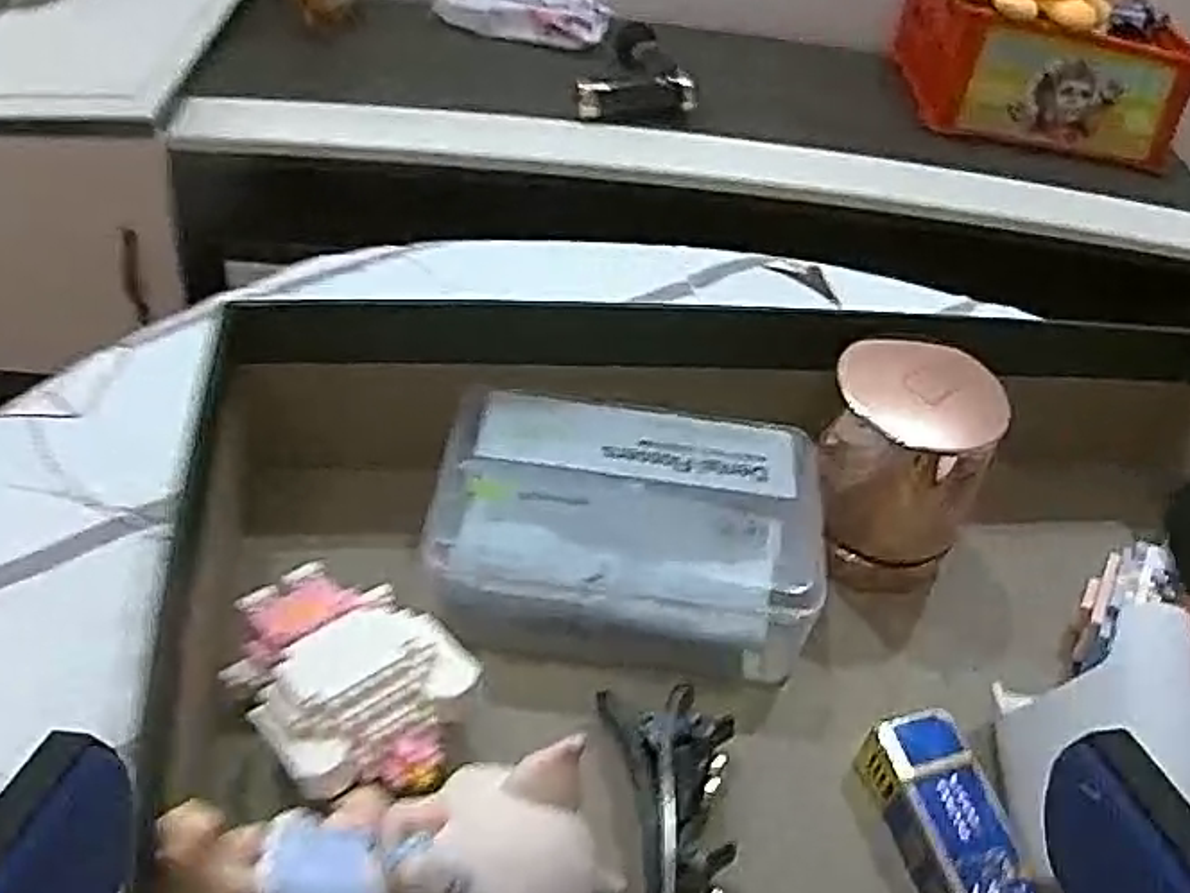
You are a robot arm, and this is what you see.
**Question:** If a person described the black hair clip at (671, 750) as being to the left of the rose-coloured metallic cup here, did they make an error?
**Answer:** no

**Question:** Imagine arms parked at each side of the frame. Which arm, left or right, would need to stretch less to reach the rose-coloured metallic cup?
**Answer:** right

